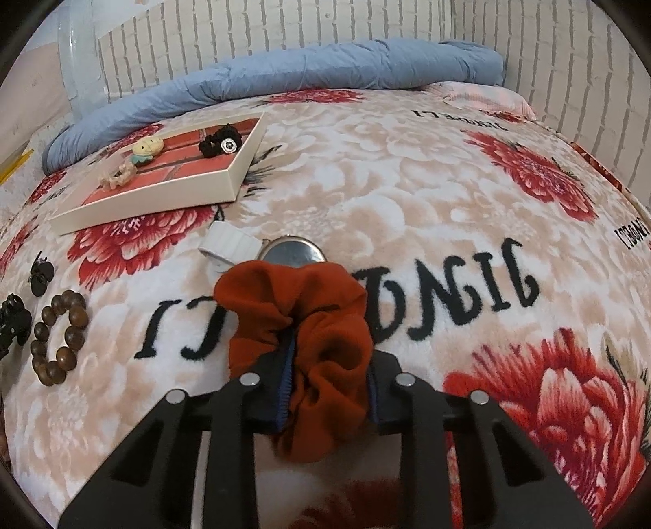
sensor-to-rust-orange scrunchie at pixel (301, 337) distance	0.100 meters
the rust-orange scrunchie at pixel (301, 337)–the watch at pixel (291, 252) distance	0.055 meters
the watch at pixel (291, 252) distance from viewpoint	0.140 meters
